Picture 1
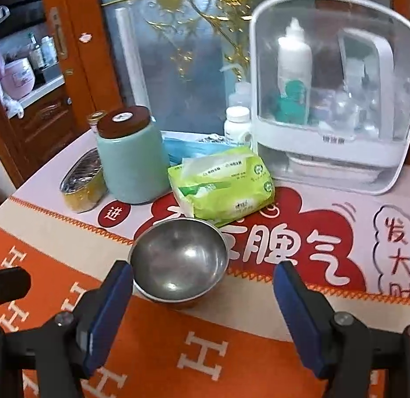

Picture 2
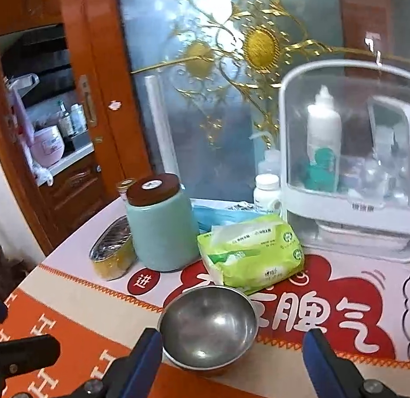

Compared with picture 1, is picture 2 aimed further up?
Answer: yes
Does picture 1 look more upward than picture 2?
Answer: no
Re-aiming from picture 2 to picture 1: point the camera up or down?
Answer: down
